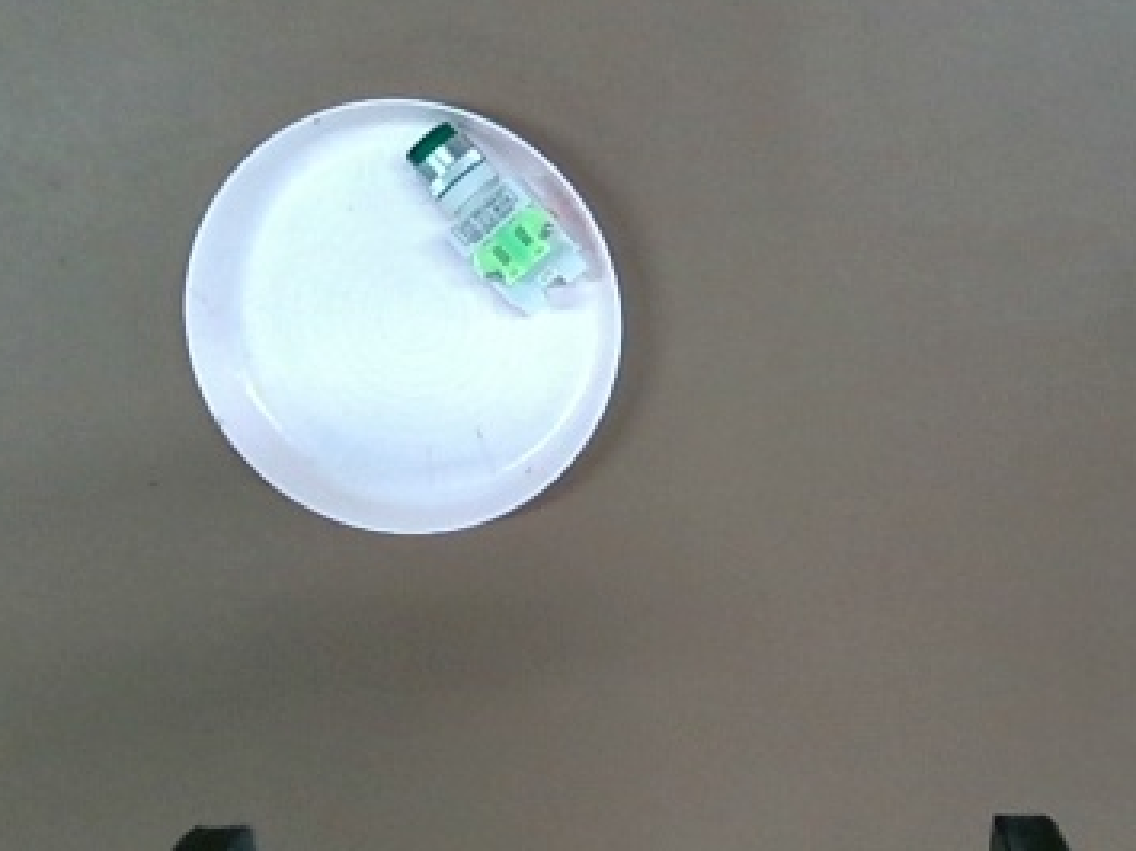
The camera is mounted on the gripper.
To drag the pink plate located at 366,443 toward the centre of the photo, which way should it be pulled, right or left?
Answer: right
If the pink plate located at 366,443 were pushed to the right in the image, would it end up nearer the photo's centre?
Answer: yes
